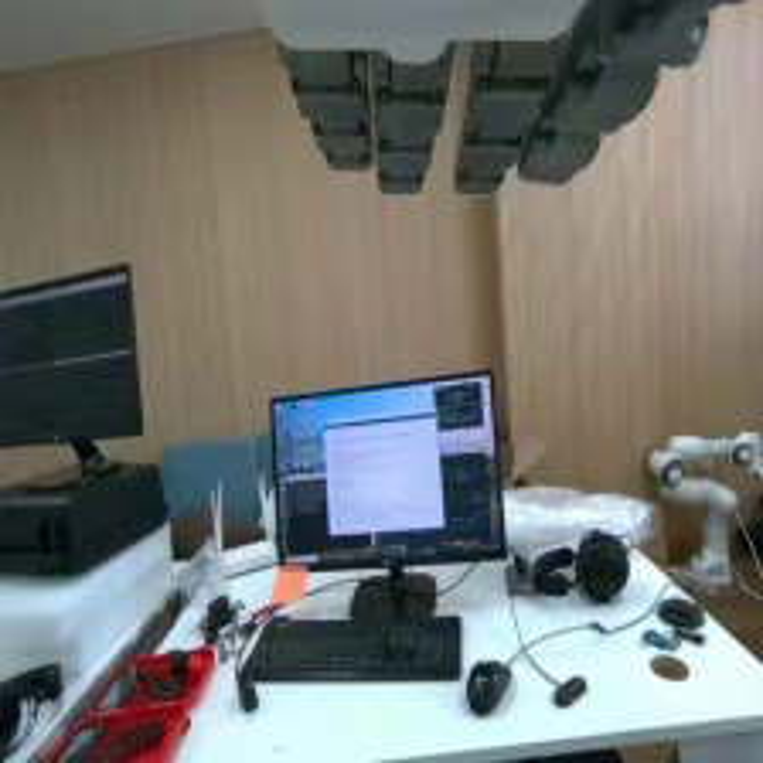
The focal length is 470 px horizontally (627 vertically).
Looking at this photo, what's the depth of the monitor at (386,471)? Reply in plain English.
Relative to the camera, the monitor at (386,471) sits at a depth of 110.1 centimetres.
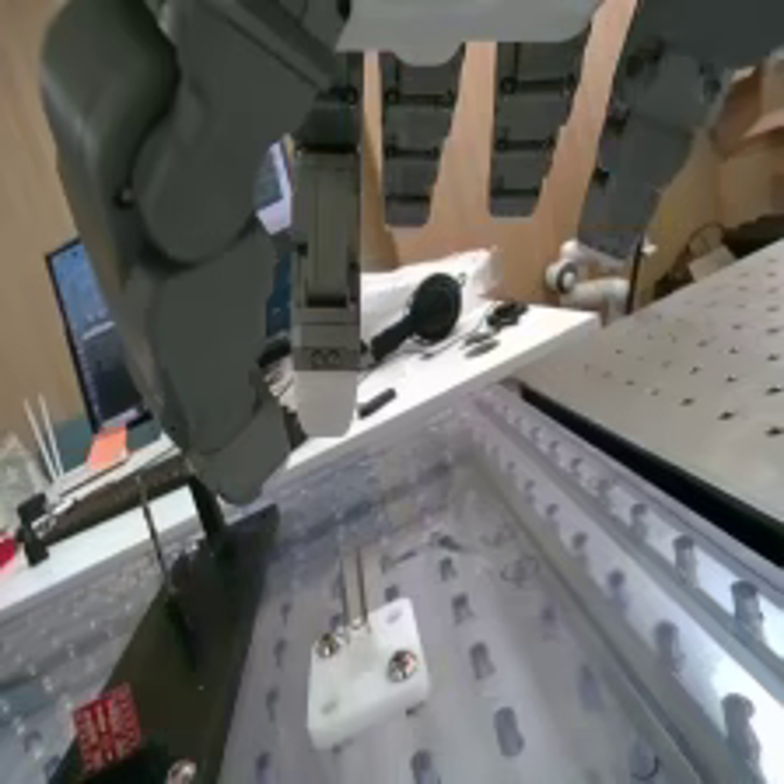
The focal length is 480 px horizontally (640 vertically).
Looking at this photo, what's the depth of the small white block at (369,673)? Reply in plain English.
Relative to the camera, the small white block at (369,673) sits at a depth of 15.7 centimetres.
